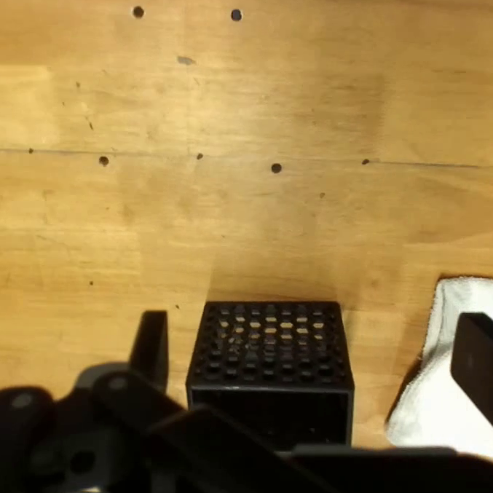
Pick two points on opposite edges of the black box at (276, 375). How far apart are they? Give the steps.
Real size ≈ 13.5 cm
Endpoints: (187, 376), (351, 375)
Size in the image = √((351 − 187)² + (376 − 375)²) = 164 px
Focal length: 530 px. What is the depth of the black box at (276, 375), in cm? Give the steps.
Depth = focal length × real size ÷ size in the image = 530 × 13.5 ÷ 164 = 43.6 cm
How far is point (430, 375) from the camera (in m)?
0.53
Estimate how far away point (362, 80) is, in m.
0.45
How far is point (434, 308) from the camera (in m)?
0.52
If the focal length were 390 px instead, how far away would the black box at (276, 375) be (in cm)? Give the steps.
Depth = focal length × real size ÷ size in the image = 390 × 13.5 ÷ 164 = 32.1 cm
